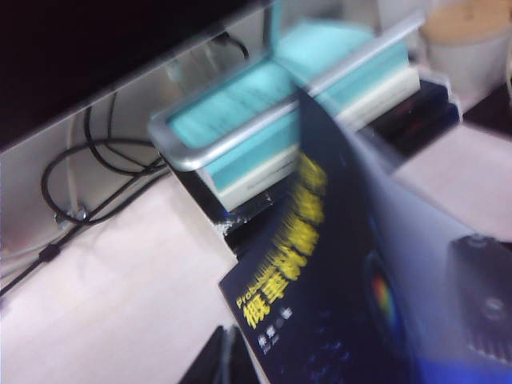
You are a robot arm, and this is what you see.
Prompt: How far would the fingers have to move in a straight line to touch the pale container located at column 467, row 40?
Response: That's about 0.423m.

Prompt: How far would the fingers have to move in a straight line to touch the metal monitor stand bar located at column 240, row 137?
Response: That's about 0.261m.

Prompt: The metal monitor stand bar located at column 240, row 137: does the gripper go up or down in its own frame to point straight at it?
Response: Move down.

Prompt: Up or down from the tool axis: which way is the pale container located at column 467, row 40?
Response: You'd move up.

